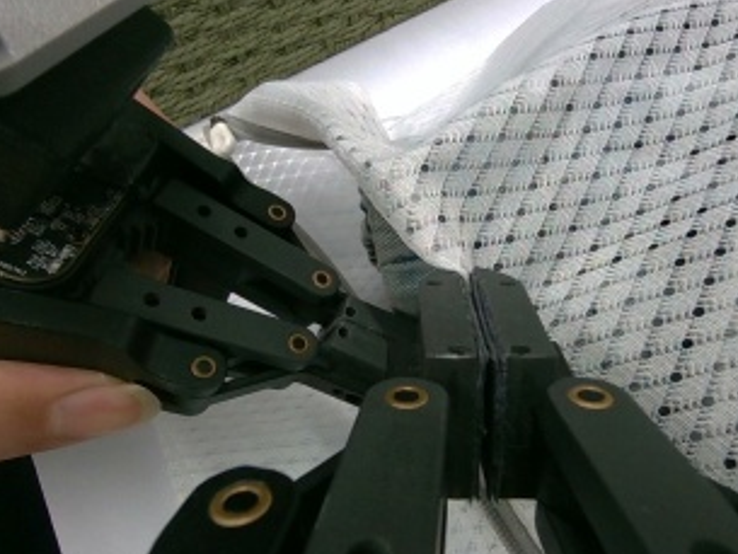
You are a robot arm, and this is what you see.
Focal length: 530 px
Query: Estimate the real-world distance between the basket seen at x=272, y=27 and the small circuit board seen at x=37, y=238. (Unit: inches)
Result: 10.0
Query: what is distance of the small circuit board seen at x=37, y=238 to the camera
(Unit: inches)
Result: 3.5
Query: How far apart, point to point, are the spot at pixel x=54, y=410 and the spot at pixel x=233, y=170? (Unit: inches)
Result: 2.5
